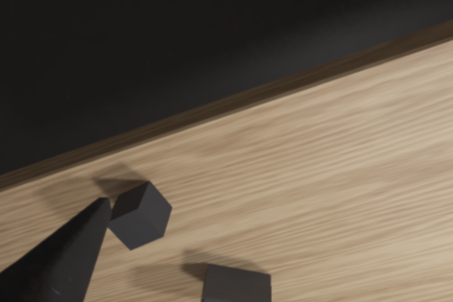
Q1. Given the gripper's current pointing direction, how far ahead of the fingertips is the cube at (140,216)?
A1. 4.8 inches

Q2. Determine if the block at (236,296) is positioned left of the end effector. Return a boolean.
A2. true

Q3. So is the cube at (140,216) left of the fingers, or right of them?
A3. left

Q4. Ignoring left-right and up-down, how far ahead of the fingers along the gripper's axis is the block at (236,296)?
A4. 4.9 inches

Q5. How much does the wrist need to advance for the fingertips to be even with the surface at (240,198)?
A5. 6.0 inches

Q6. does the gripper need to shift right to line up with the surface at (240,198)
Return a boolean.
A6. false

